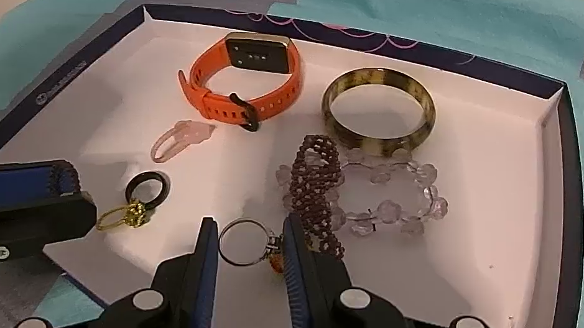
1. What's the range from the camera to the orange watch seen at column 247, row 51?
23.2 centimeters.
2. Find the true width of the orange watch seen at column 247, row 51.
6.8 centimeters.
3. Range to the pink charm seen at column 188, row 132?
20.5 centimeters.
